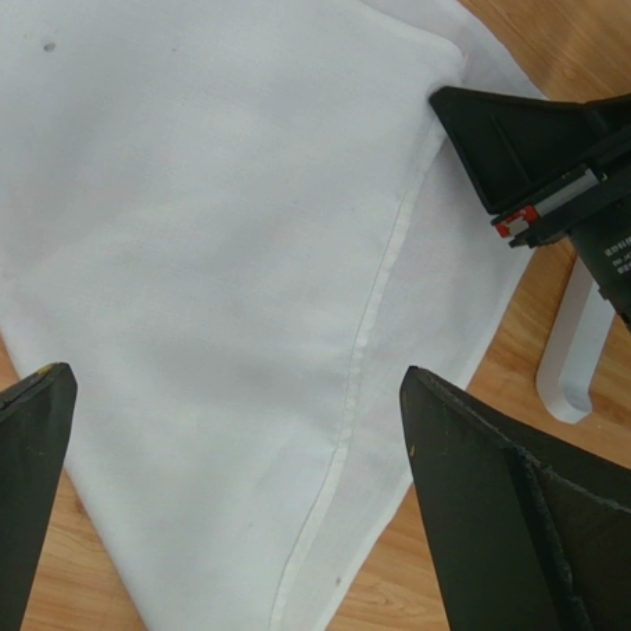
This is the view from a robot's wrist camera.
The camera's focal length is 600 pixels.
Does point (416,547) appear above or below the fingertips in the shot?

Point (416,547) appears below the fingertips in the shot.

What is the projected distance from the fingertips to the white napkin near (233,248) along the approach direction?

The white napkin: 14.5 cm.

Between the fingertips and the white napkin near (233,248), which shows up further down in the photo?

The fingertips are further down in the photo.

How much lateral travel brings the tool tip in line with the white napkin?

I'd say 0.4 cm to the left.

